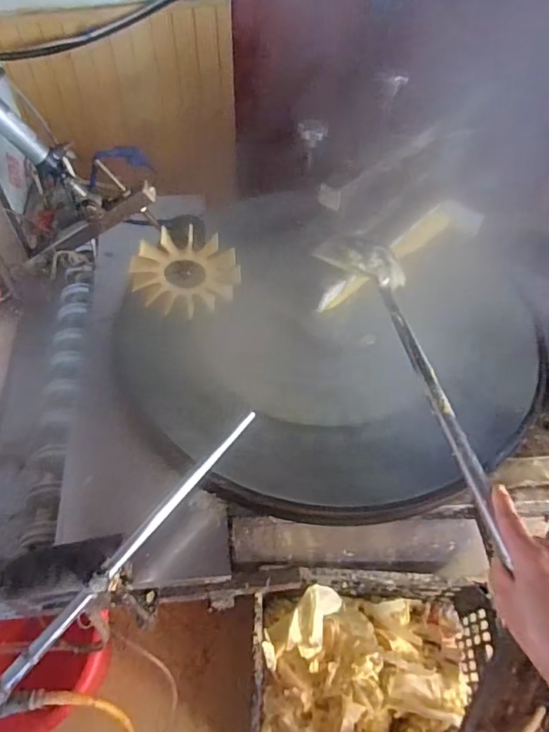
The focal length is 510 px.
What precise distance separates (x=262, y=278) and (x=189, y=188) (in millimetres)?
1043

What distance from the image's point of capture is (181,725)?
1.16 meters

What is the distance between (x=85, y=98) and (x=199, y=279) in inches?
44.88

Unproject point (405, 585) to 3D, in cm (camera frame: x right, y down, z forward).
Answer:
(26.2, 45.2, 110.3)

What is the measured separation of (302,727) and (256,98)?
5.648 feet

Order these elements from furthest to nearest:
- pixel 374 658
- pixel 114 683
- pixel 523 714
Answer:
pixel 114 683 → pixel 374 658 → pixel 523 714

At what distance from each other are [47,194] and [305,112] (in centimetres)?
106.0

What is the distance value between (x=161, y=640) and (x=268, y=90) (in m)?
1.61

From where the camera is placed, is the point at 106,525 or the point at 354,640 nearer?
the point at 106,525

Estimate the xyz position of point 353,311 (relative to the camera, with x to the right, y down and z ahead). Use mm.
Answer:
(131, -97, 897)

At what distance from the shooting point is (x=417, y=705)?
108.5 centimetres

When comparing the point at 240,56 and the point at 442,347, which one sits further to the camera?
the point at 240,56

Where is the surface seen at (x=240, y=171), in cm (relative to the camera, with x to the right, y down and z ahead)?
(-13.4, -70.7, 180.6)

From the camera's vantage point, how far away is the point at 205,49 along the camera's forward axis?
1.52 m

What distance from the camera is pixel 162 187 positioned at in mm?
1761

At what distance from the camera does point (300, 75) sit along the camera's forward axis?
160.2 cm

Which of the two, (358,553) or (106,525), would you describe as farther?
(358,553)

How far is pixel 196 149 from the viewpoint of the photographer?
5.684ft

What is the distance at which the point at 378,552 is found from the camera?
111.1cm

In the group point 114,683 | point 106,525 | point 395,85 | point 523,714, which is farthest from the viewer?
point 114,683

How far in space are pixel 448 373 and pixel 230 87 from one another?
129.0 centimetres

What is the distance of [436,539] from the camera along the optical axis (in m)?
1.07

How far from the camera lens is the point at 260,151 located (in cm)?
176.9
